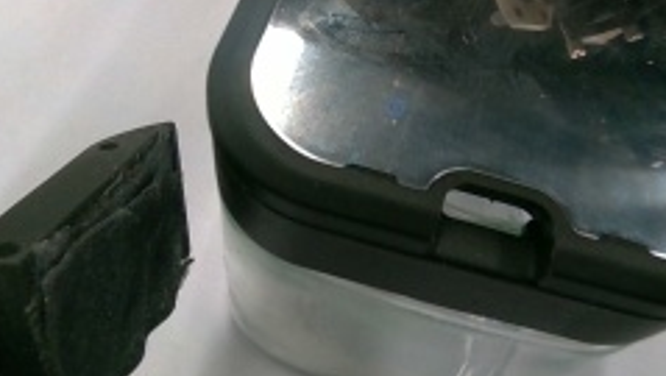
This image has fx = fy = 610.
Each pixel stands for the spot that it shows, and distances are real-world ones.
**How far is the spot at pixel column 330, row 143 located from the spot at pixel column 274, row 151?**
0.3 inches

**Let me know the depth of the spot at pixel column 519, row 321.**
3.3 inches

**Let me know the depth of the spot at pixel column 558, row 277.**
2.8 inches

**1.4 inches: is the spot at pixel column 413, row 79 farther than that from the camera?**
yep

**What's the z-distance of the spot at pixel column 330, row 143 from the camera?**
2.9 inches

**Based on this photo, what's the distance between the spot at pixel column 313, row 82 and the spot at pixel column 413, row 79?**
0.5 inches

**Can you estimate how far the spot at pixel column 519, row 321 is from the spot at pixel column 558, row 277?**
0.6 inches

